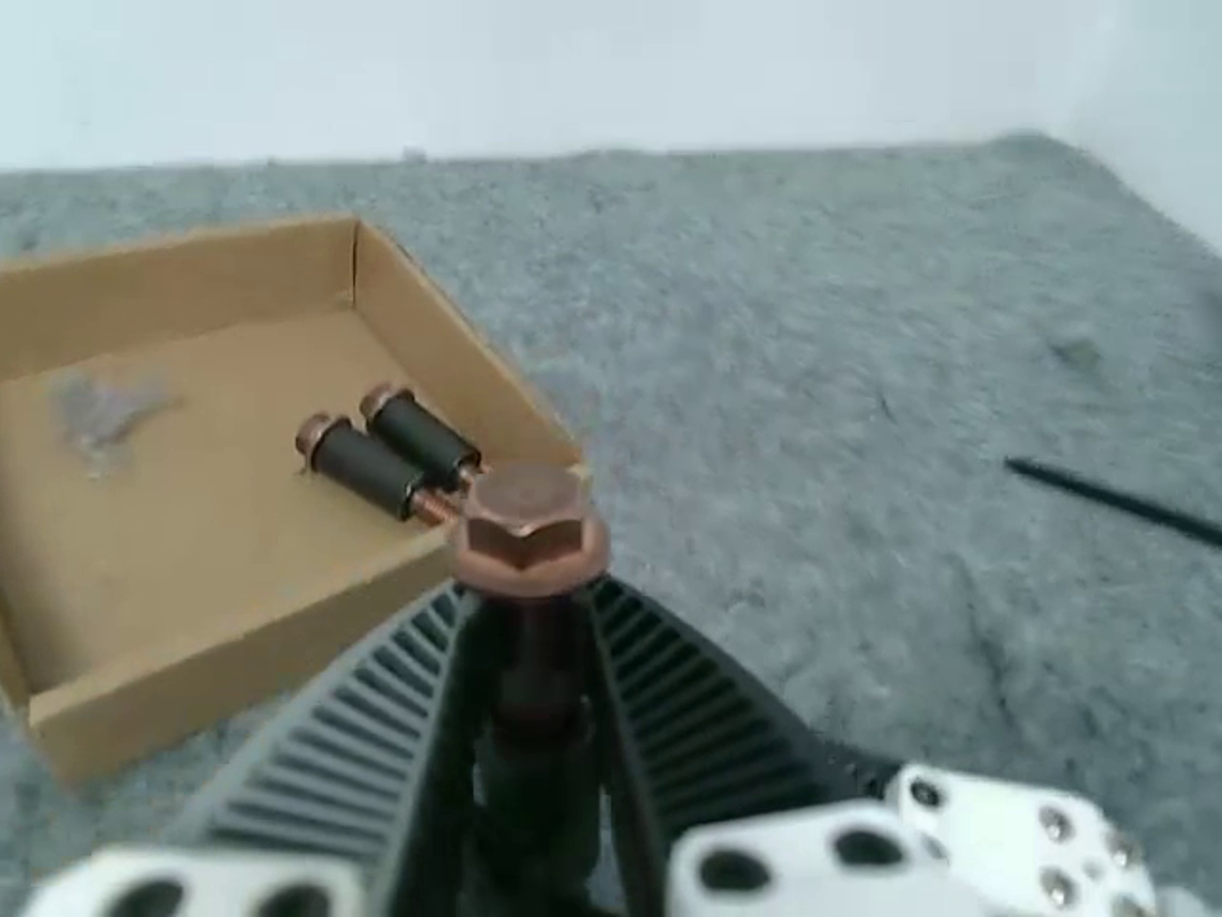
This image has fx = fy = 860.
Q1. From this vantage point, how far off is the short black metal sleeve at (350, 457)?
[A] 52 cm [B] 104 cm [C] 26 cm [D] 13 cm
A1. C

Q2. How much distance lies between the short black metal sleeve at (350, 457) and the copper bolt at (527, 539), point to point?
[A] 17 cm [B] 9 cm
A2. A

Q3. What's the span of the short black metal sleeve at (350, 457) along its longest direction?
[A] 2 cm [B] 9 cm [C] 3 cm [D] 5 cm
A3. C

